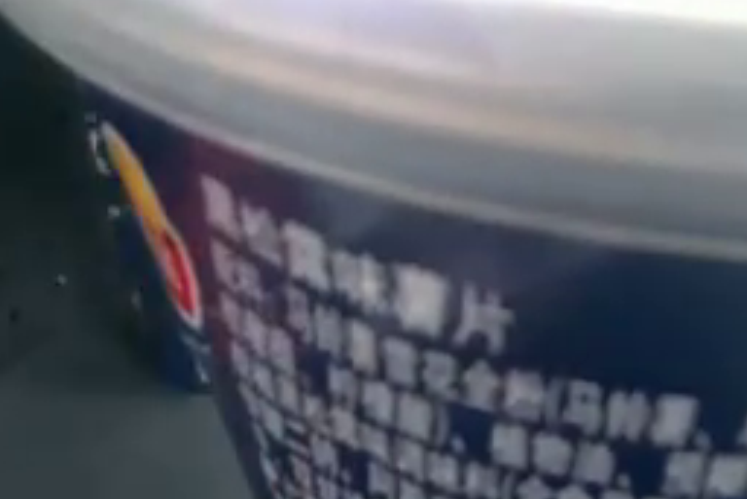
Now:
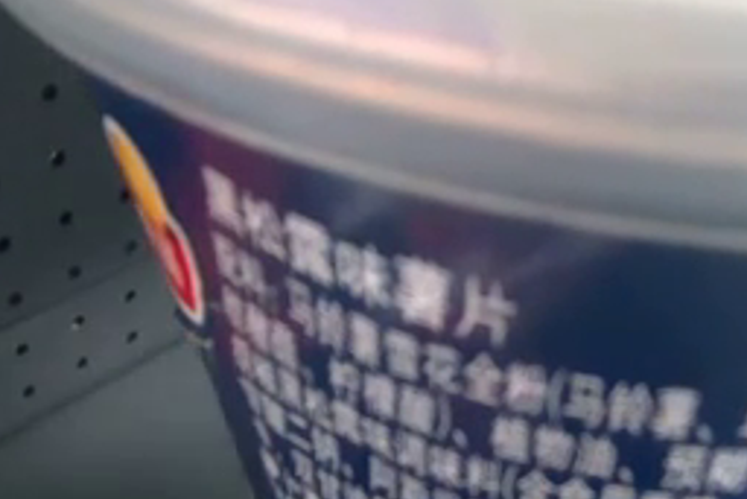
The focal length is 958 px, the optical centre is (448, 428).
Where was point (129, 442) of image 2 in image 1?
[75, 387]
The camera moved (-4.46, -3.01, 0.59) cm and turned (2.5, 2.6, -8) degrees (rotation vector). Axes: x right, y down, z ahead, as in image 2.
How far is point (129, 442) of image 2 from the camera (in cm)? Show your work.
Same point in image 1: (75, 387)
Lens distortion: small
Without the rotation = (75, 387) rotated by (-2.5, -2.6, 8) degrees = (32, 373)
Parallax in x = 32 − 129 = -97 px
Pixels from centre = 32 − 448 = -416 px
Depth = (focal length × move right − pixels from centre × move ahead) ÷ parallax = (958 × (-4.46) − (-416) × 0.59) ÷ (-97) = (-4272.68 − (-245.44)) ÷ (-97) = -4027.24 ÷ (-97) = 41.5 cm
